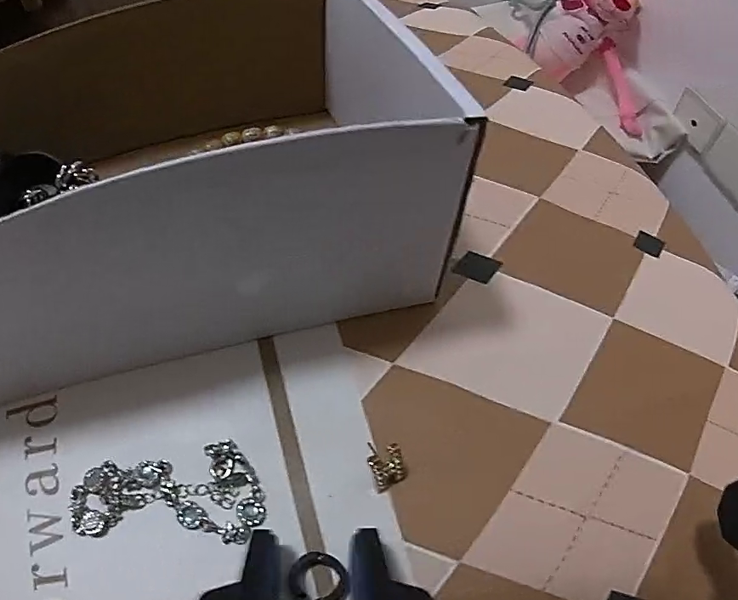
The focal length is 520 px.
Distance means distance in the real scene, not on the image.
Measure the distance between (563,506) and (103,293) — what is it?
135 millimetres

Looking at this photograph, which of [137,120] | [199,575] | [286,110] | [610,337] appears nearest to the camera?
[199,575]

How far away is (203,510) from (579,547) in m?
0.104

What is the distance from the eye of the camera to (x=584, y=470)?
137mm

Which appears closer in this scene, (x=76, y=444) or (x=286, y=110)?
(x=76, y=444)

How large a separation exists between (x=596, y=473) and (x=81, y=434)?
15.3cm

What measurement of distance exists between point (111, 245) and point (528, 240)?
14.4 cm

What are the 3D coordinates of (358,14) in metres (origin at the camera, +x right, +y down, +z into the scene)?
(-0.001, -0.100, 0.161)

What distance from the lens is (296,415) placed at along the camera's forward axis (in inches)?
5.58

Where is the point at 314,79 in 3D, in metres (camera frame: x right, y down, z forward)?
(-0.021, -0.098, 0.215)

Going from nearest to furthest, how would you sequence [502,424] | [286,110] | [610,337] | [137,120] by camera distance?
[502,424], [610,337], [137,120], [286,110]

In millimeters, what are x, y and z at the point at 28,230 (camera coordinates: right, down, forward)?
(-70, -18, 92)

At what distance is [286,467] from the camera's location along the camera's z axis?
132 millimetres

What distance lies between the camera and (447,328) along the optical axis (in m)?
0.163

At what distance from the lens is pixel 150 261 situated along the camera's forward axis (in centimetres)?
11.4

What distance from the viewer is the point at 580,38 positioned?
0.687 m

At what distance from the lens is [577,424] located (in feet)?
0.479

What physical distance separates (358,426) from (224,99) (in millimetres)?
152

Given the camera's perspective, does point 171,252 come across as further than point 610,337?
No

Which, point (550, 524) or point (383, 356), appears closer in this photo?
point (550, 524)

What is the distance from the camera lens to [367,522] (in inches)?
4.92

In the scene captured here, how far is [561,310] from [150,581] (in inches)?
6.01

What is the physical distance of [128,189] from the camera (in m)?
0.096
